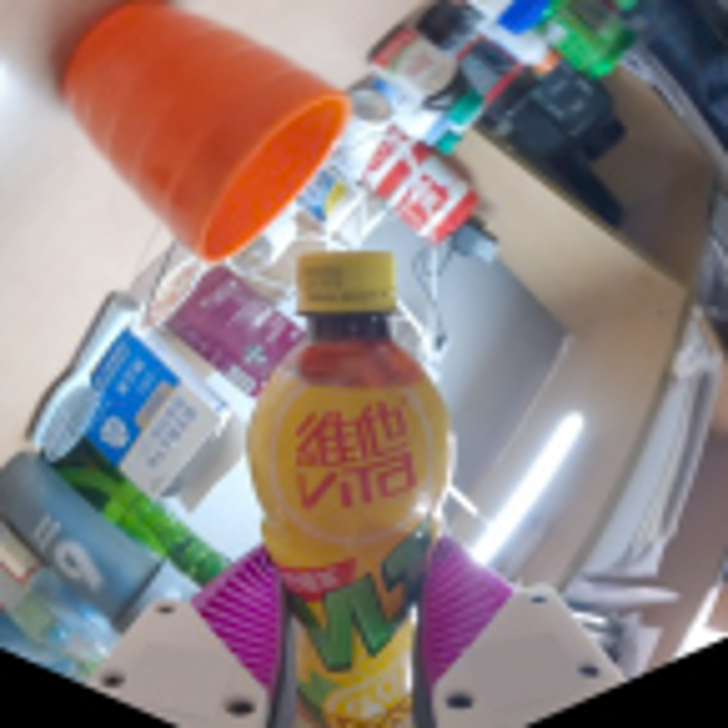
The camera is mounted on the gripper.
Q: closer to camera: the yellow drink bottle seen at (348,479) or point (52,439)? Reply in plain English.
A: Of the yellow drink bottle seen at (348,479) and point (52,439), the one in front from the camera's view is the yellow drink bottle seen at (348,479).
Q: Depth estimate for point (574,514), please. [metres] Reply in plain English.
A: The z-distance from the camera to point (574,514) is 0.396 metres.
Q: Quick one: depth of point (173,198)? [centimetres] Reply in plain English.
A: Point (173,198) has a depth from the camera of 11.3 centimetres.
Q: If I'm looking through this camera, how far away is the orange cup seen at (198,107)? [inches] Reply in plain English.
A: From the viewpoint of this photo, the orange cup seen at (198,107) is 4.0 inches away.
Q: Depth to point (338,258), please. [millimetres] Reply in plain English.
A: Seen from the camera, point (338,258) lies at a depth of 100 millimetres.
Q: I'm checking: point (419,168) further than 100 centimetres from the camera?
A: No.
